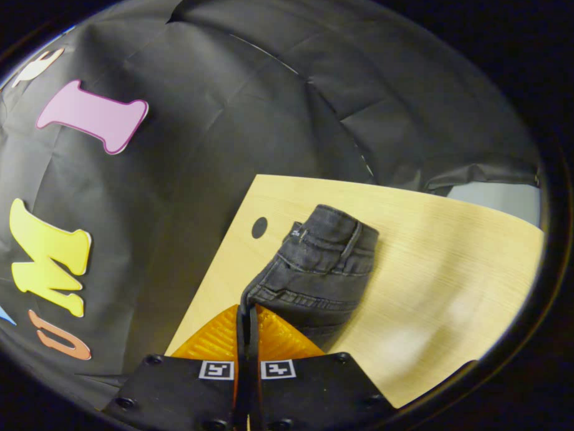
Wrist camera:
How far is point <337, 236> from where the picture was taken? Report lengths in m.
0.170
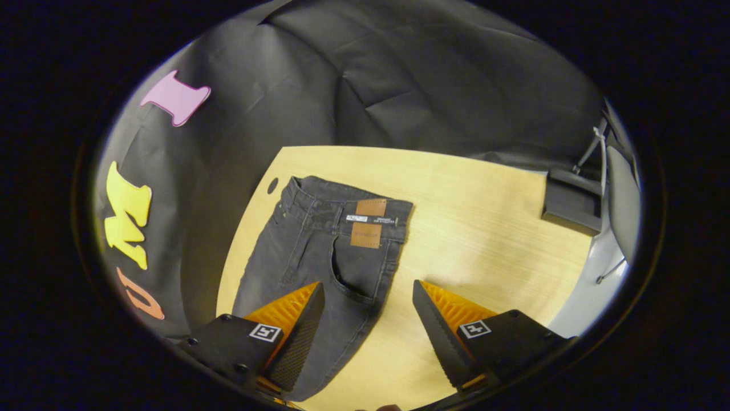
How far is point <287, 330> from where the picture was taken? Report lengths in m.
0.069
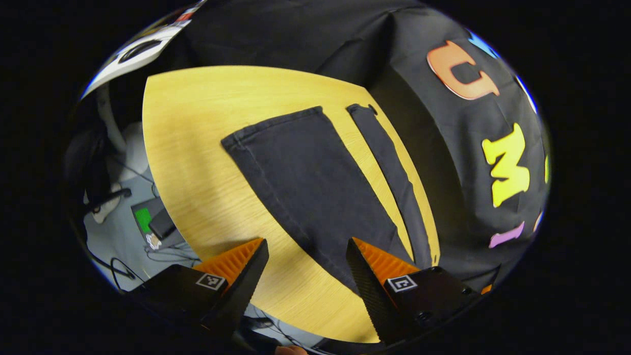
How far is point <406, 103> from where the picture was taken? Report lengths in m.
0.506
